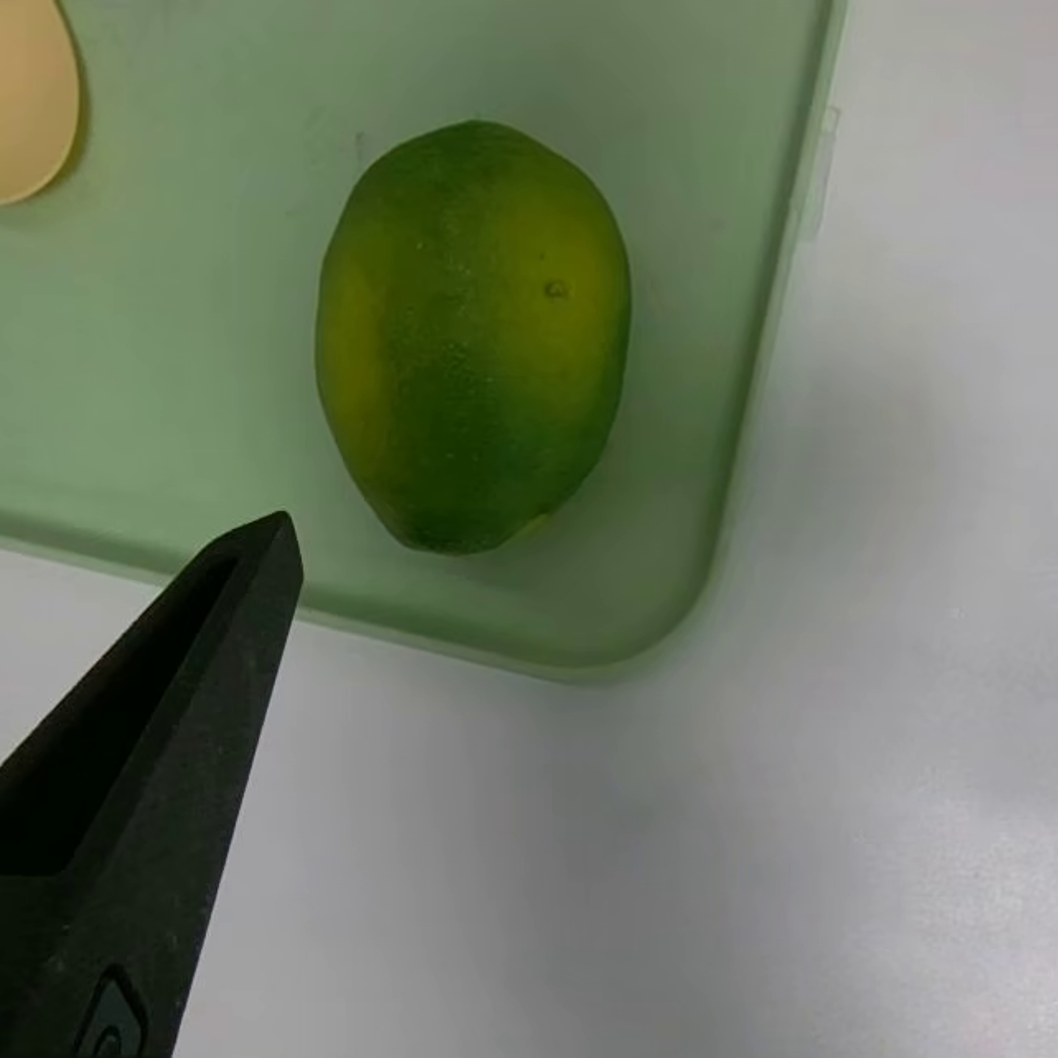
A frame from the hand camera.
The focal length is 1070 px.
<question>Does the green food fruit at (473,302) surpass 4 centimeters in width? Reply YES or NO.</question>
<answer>YES</answer>
